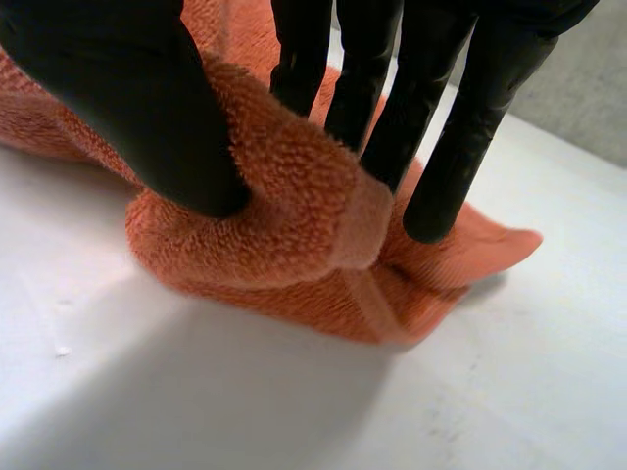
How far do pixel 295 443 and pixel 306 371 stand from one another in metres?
0.023

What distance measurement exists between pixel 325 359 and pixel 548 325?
0.123 m

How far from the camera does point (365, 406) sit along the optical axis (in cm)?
12.3

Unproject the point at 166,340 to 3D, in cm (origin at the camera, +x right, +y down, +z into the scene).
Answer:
(-4.4, 3.4, 11.9)

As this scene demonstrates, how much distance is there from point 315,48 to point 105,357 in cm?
12.1

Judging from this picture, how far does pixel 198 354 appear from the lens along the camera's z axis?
11.9 cm

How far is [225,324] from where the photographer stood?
130mm

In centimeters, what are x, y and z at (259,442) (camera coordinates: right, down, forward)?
(-1.4, 5.8, 10.5)

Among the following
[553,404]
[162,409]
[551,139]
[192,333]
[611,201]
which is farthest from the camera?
[551,139]

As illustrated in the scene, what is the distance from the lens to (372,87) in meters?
0.136

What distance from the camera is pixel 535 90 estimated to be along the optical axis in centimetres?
54.4

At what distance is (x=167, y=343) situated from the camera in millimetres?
118

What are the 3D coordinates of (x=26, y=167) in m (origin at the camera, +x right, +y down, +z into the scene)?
(-0.113, -0.026, 0.153)

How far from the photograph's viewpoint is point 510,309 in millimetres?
186

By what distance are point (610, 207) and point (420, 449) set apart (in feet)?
1.182

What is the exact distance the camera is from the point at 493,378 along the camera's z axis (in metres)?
0.149

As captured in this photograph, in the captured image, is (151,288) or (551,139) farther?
(551,139)

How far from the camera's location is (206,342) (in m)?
0.123

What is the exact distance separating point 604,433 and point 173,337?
162 mm

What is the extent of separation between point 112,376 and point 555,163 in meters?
0.471

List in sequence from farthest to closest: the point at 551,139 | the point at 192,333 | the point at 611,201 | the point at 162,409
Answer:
the point at 551,139 > the point at 611,201 > the point at 192,333 > the point at 162,409

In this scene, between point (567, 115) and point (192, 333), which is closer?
point (192, 333)
